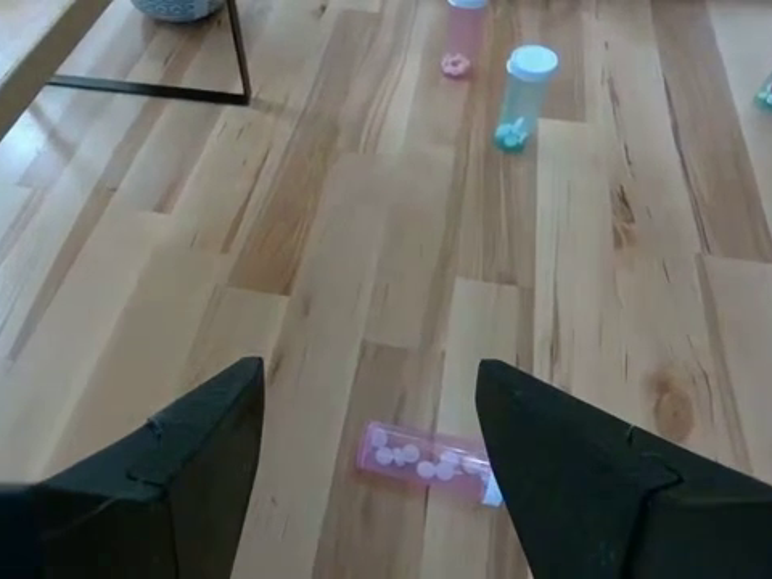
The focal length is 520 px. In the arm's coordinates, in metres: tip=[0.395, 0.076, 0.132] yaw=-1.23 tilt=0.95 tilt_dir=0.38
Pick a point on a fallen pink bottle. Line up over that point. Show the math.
Fallen pink bottle: at (427, 460)
Going straight down, the gripper lands at: (375, 523)
Gap right in the image ~ 0.024 m
Gap up in the image ~ 0.025 m
Image right, in the arm's axes = (cos(yaw), sin(yaw)) = (cos(-1.23), sin(-1.23)) = (0.334, -0.942)
Image up, in the arm's axes = (-sin(yaw), cos(yaw)) = (0.942, 0.334)
Move = gap right * image right + gap up * image up = 0.024 * (0.334, -0.942) + 0.025 * (0.942, 0.334) = (0.032, -0.014) m
Goal = tip + move = (0.395, 0.076) + (0.032, -0.014) = (0.427, 0.062) m
Distance to move = sqrt(0.032**2 + (-0.014)**2) = 0.035 m
Lined up before the move (within 0.02 m)? 0.035 >= 0.02, so no
